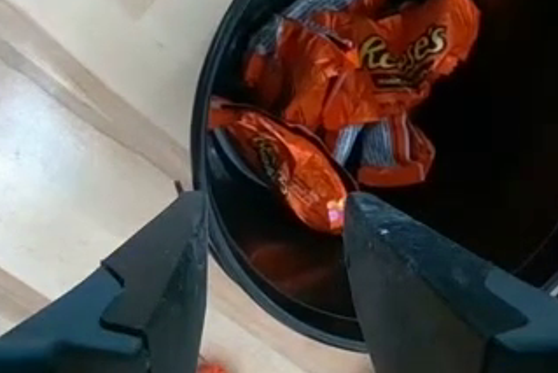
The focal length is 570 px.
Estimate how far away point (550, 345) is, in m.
0.056
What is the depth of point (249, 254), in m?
0.203
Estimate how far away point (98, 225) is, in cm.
27.5
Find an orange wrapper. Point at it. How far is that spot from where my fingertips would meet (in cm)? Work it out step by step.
Where the fingertips would meet: pixel (290, 225), depth ≈ 10.9 cm
Orange wrapper: pixel (280, 149), depth ≈ 23.8 cm
Ahead = object depth - fingertip depth = 23.8 - 10.9 = 12.9 cm
Right of the fingertips ≈ 0.8 cm
Down from the fingertips ≈ -0.9 cm
Distance = √(ahead² + right² + down²) = √(12.9² + 0.8² + (-0.9)²) = 13.0 cm
